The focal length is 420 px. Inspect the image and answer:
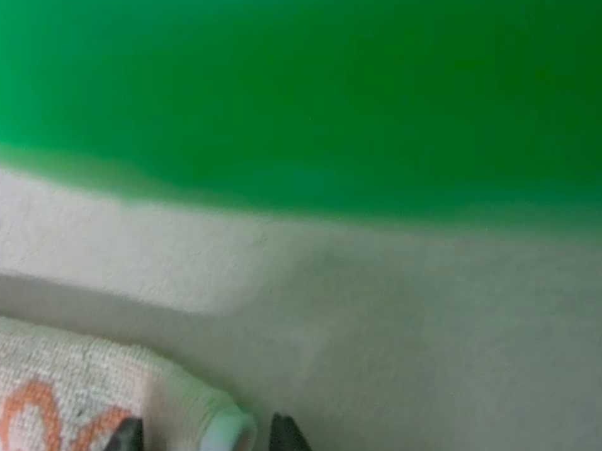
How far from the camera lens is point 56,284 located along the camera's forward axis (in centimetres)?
11.6

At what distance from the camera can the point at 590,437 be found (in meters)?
0.103

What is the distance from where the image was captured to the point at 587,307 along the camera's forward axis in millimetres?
107

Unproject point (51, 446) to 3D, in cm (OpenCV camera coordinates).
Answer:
(-6.1, 5.1, 9.6)

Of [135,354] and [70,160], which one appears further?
[70,160]

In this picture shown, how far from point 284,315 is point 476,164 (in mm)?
58

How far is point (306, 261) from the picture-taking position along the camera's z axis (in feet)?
0.371

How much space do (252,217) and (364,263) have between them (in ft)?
0.101

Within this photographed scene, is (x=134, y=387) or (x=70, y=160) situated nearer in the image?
(x=134, y=387)

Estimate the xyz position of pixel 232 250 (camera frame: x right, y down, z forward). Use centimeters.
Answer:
(-1.9, 0.6, 11.5)

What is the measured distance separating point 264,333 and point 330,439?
27mm

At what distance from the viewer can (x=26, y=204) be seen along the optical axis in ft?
0.399

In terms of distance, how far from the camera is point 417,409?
0.106 metres

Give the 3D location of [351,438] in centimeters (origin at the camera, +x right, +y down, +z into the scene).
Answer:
(1.0, 4.6, 10.6)

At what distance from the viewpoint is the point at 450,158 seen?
0.115 metres

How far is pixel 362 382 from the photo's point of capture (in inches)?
4.23

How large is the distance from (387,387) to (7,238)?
0.117m

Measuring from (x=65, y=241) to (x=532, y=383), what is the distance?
0.403 ft

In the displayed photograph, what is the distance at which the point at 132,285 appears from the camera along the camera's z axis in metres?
0.115

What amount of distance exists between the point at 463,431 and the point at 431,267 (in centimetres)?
3.3
